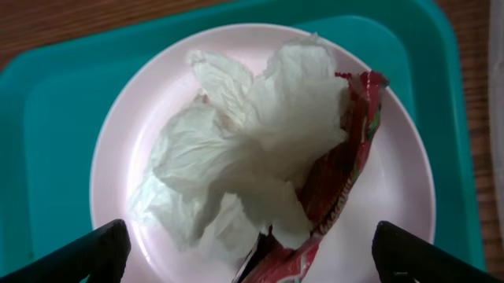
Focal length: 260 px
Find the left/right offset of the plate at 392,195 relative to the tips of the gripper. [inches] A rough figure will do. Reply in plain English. The left/right gap between the gripper fingers and the plate measures 3 inches to the right.
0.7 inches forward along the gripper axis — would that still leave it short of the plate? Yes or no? yes
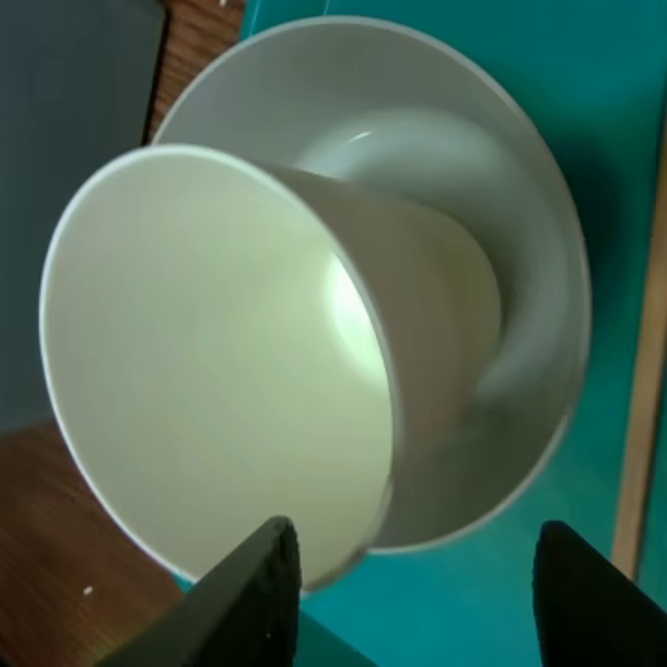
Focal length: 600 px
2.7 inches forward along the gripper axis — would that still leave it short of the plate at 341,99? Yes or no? yes
